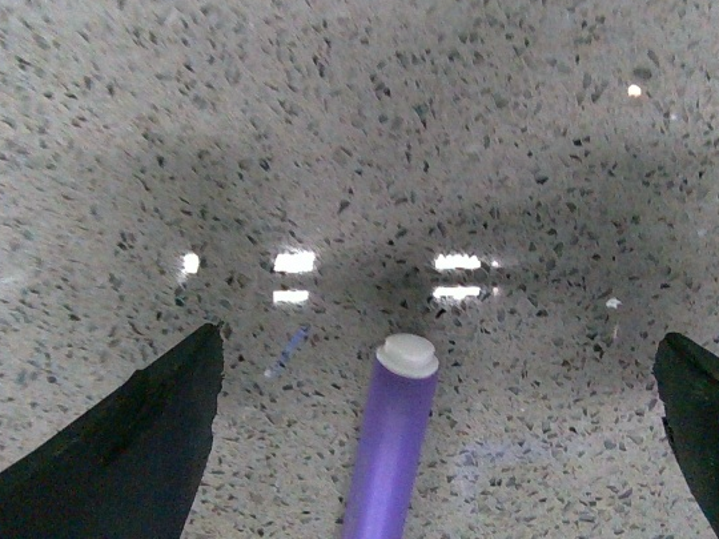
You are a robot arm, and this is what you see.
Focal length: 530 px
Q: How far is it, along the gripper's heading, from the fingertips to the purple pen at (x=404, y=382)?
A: 7 millimetres
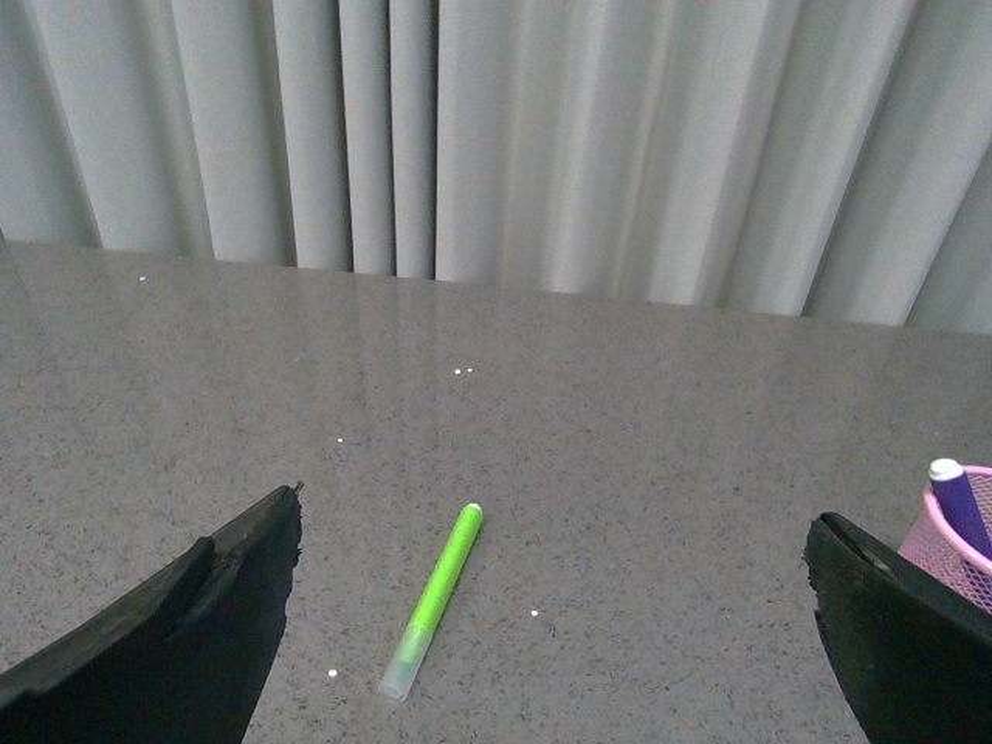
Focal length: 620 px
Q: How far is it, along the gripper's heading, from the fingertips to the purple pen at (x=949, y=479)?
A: 168 millimetres
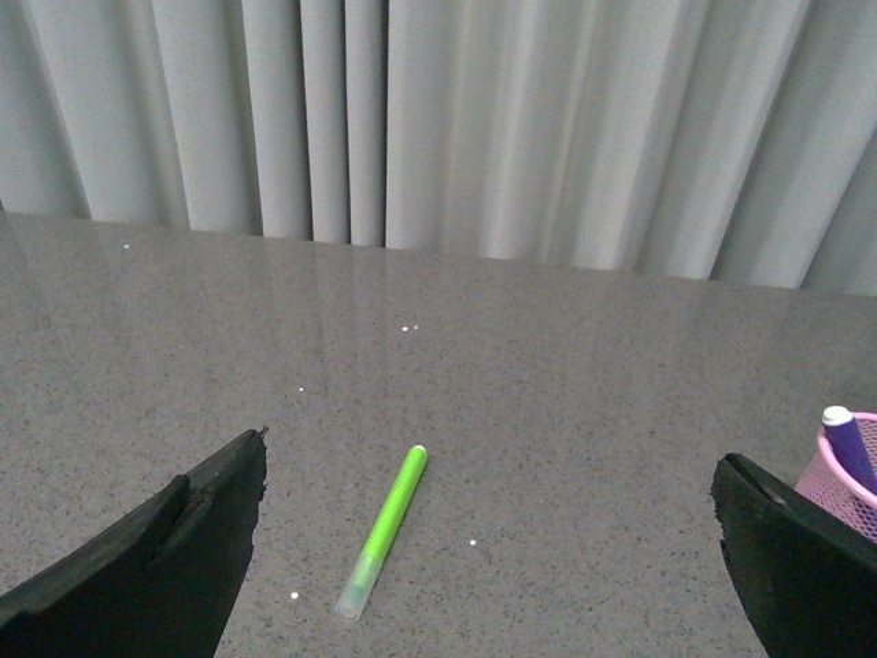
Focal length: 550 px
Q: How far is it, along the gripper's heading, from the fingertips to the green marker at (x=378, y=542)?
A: 153 millimetres
